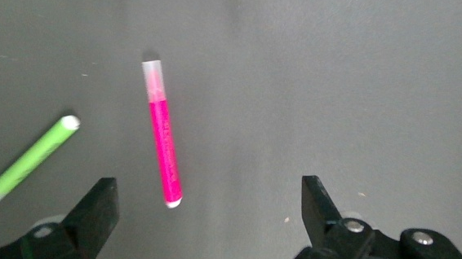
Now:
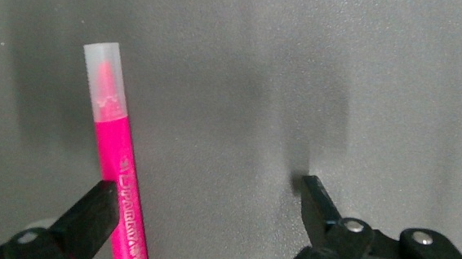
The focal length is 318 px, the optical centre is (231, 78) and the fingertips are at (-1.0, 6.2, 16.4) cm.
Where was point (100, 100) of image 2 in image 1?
[152, 91]
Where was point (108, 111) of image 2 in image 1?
[156, 96]
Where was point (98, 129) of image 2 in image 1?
[150, 108]
